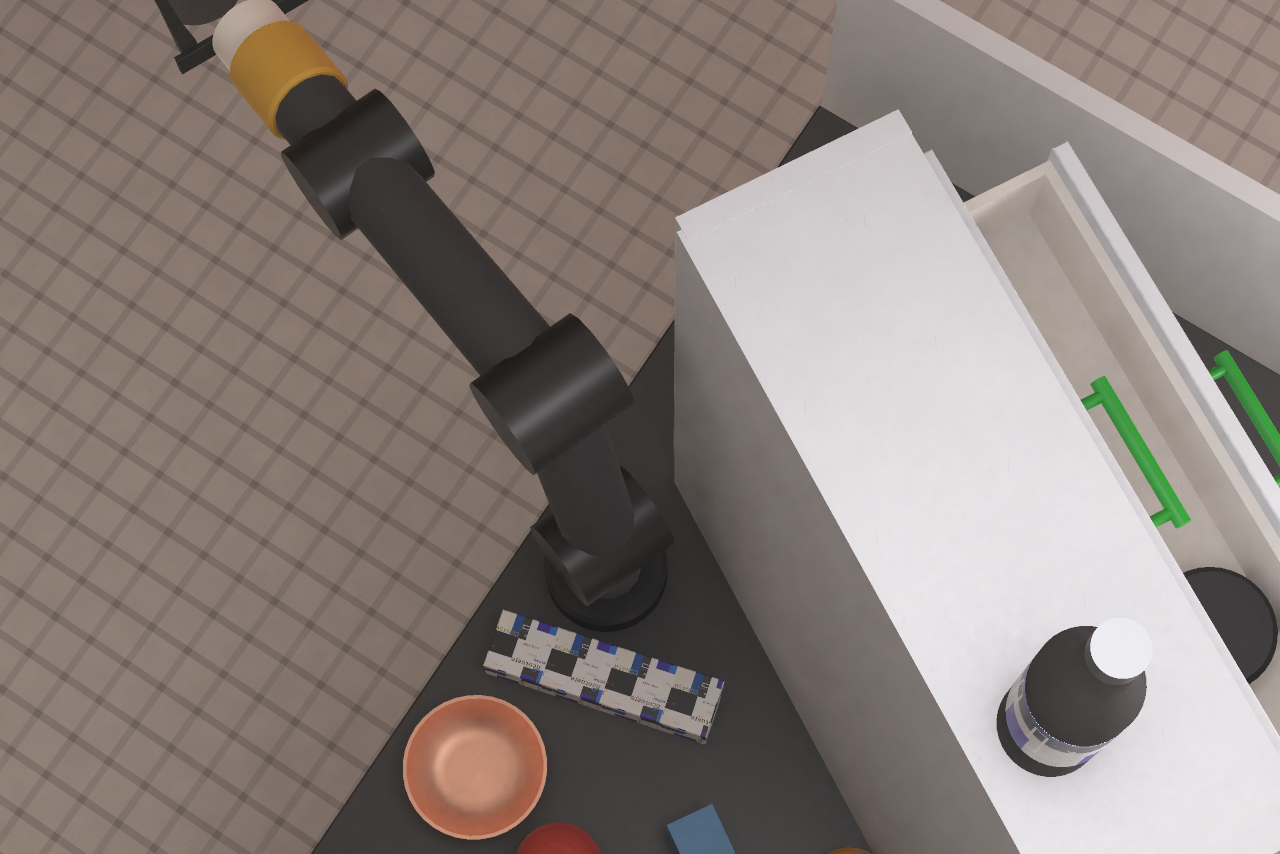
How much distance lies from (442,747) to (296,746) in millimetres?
758

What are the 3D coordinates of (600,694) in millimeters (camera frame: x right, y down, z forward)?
(-32, 218, 1945)

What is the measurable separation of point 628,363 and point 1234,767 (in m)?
1.508

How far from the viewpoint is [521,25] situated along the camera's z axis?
2932 mm

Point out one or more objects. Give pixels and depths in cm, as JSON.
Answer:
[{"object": "box", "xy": [604, 677], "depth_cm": 194.9}, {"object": "bowl", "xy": [474, 767], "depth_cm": 196.4}]

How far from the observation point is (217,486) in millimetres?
2772

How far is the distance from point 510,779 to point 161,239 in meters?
1.135

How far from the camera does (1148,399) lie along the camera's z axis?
5.416 ft

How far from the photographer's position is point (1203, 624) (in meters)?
1.410

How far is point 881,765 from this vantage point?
1.686 metres

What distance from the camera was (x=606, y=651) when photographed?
1.955 meters

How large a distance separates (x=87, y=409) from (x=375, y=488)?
0.355 metres

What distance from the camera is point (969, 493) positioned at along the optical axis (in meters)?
1.414

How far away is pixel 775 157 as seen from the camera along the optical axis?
287.9 cm

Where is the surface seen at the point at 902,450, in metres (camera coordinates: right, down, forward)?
(0.156, 0.014, 1.422)

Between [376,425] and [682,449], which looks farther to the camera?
[376,425]

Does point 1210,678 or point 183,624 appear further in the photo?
point 183,624

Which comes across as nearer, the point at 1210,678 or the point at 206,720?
the point at 1210,678
